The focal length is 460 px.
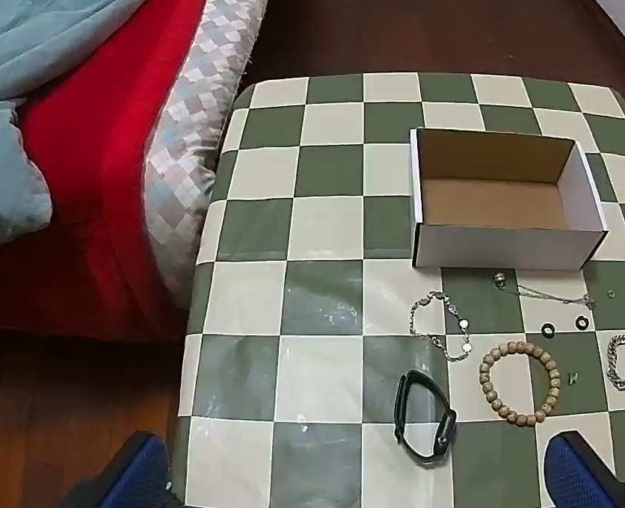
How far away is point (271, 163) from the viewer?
0.541 m

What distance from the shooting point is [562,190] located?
46.0 cm

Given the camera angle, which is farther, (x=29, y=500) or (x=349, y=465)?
(x=29, y=500)

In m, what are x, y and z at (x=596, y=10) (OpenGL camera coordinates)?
(1.117, 1.041, -1.416)

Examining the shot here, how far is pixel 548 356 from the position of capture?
1.207 feet

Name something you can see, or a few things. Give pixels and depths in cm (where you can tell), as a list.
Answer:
- watch (425, 419): 36.2 cm
- bead bracelet (520, 384)
- table (276, 391): 39.3 cm
- box (507, 201): 47.1 cm
- thin chain (444, 326)

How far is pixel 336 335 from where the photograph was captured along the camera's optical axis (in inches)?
16.33

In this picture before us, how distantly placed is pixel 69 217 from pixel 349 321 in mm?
387

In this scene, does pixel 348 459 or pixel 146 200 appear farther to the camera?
pixel 146 200

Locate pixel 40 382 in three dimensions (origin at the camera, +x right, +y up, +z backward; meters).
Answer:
(-0.649, -0.283, -0.915)

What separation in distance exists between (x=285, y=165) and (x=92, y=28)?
46.3cm

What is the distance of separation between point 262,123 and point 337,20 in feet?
3.906

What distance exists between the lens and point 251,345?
0.420 metres

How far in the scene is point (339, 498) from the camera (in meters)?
0.336

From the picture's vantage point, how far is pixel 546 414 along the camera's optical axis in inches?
13.54

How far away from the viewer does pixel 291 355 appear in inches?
16.11

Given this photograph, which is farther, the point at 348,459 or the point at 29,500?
the point at 29,500

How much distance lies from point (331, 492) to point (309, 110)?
458mm
